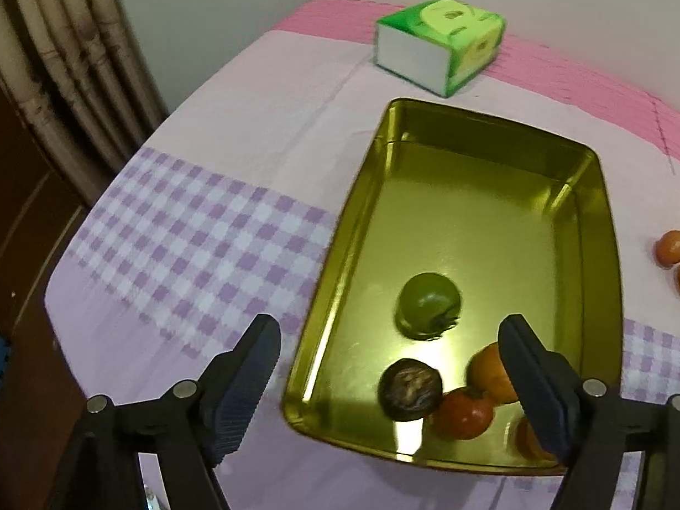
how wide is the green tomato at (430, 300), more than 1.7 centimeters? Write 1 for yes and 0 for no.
1
